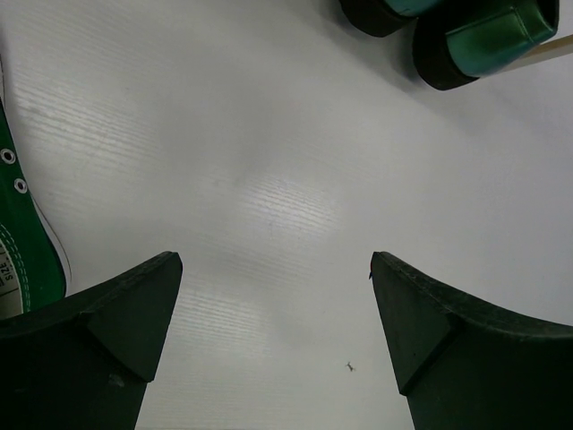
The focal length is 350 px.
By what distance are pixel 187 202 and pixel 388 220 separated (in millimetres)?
216

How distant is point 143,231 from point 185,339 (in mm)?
97

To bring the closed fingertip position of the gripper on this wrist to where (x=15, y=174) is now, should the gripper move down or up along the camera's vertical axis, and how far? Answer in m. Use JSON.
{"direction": "up", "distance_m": 0.042}

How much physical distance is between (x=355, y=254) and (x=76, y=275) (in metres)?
0.251

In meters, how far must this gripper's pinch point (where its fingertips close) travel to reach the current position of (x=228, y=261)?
0.160

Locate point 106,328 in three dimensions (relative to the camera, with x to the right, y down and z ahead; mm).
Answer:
(-48, 28, 91)

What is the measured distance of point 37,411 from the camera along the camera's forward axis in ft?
0.225

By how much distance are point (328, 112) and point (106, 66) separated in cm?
19.0

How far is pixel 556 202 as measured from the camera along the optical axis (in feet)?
1.791

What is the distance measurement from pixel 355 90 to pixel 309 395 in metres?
0.310

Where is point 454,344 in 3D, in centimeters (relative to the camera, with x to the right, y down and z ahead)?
(3.7, 2.8, 7.9)

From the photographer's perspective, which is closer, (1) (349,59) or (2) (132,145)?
(2) (132,145)

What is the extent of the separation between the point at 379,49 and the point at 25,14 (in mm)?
297

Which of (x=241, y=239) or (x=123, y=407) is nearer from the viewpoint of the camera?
(x=123, y=407)

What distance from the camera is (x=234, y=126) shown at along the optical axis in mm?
294

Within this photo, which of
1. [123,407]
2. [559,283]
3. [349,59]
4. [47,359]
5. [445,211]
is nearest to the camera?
[47,359]

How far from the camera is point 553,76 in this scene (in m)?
0.512

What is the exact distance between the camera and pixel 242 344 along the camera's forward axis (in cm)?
31.4

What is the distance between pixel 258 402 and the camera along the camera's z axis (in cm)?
32.7

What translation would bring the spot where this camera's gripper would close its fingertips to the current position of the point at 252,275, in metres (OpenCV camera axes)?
(-0.027, 0.033, 0.163)

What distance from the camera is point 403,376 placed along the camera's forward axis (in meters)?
0.112

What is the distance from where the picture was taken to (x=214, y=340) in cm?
30.2

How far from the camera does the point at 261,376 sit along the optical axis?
0.326 metres

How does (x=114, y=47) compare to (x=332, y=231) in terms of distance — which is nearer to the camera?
(x=114, y=47)

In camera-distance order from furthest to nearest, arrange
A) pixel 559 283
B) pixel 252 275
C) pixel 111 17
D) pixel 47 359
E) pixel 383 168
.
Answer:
1. pixel 559 283
2. pixel 383 168
3. pixel 252 275
4. pixel 111 17
5. pixel 47 359

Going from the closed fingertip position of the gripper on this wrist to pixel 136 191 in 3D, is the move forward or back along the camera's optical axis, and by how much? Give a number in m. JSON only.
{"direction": "forward", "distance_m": 0.113}

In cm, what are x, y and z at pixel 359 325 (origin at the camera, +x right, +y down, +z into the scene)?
(7.6, 11.3, 37.6)
